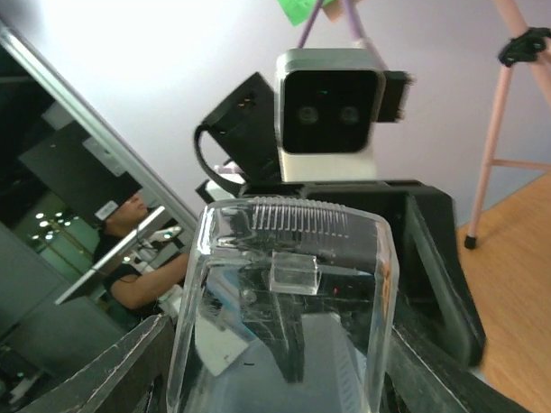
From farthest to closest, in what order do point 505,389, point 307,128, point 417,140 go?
1. point 417,140
2. point 505,389
3. point 307,128

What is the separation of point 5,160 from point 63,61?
3013 millimetres

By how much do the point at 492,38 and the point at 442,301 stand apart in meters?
0.673

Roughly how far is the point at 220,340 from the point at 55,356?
3.627 meters

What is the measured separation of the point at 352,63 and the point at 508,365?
45.8 centimetres

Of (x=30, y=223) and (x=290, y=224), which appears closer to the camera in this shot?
(x=290, y=224)

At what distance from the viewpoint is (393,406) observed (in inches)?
3.14

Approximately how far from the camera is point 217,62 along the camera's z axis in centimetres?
68.0

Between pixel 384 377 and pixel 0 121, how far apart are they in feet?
11.524

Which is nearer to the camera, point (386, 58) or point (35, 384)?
point (386, 58)

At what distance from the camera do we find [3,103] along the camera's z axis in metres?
2.653

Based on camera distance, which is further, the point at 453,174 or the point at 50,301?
the point at 50,301

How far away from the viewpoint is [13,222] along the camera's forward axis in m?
3.195

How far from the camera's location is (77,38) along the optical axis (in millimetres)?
684

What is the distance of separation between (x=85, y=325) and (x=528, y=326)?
3.454 m

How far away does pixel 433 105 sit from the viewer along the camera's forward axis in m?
0.666

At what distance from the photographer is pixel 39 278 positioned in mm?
3010

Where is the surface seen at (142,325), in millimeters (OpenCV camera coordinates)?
(-31, 28, 82)

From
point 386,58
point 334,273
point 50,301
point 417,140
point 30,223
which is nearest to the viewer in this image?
point 334,273

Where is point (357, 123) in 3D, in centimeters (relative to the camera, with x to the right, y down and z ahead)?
(3.8, -3.9, 16.5)

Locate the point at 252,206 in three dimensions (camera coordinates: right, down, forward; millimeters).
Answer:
(-5, 0, 75)

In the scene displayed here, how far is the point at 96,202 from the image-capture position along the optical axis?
2.726ft

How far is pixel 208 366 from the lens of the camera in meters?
0.076
